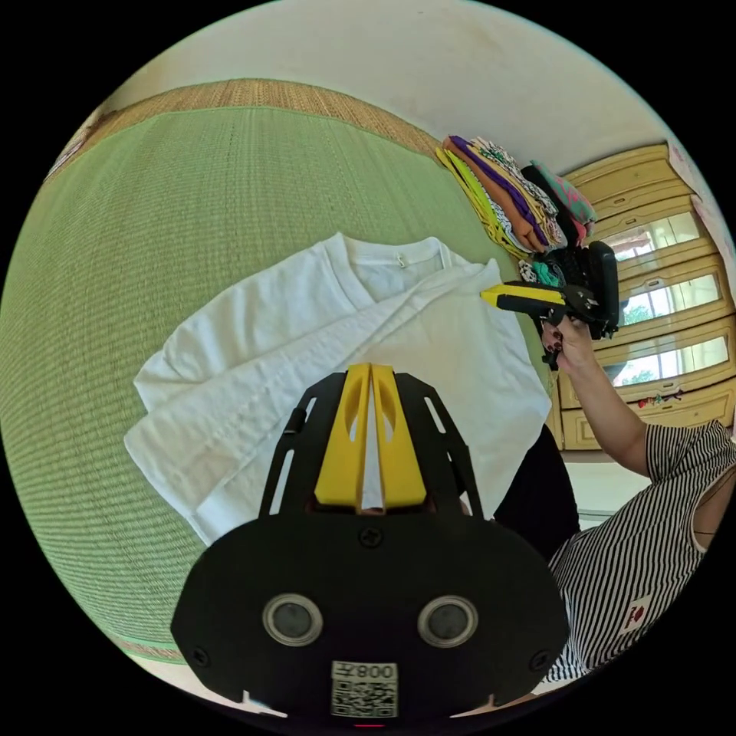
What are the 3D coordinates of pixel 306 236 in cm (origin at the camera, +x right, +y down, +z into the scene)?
(-8.0, -16.5, 22.3)

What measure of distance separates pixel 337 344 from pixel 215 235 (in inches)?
7.31

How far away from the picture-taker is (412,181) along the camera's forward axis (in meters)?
0.374

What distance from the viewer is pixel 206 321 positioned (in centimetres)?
15.0

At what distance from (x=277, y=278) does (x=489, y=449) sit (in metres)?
0.396

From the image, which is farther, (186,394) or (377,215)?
(377,215)

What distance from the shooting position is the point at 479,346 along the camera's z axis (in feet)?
1.162

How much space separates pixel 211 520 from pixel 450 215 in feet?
2.232

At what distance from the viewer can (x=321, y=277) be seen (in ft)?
0.711

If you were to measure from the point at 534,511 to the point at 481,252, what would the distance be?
685 millimetres

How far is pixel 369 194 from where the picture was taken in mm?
291

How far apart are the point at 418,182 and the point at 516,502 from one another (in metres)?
0.800

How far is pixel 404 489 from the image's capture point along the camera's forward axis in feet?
0.208

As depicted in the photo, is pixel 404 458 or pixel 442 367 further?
pixel 442 367

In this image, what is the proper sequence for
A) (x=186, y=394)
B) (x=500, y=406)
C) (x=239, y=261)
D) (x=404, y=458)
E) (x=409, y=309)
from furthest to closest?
(x=500, y=406) → (x=409, y=309) → (x=239, y=261) → (x=186, y=394) → (x=404, y=458)

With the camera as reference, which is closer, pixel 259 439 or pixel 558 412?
pixel 259 439

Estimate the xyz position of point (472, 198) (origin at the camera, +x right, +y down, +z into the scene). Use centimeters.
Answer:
(33.9, -58.8, 53.8)

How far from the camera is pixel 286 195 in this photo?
213 mm

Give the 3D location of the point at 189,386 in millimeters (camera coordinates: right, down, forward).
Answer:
(-148, 10, 137)

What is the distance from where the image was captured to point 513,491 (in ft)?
1.325

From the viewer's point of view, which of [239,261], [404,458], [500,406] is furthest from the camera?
[500,406]

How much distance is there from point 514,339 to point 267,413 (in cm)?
51.1

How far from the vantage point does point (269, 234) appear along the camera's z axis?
0.199 meters
